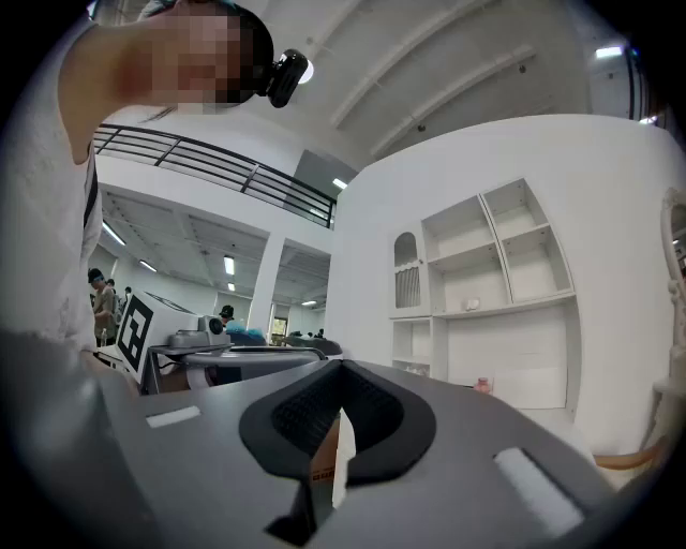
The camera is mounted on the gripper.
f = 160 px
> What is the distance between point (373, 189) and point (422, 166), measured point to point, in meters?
0.77 m
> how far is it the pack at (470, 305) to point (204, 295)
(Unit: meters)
6.93 m
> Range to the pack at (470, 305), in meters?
0.65 m
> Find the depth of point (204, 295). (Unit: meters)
4.73 m
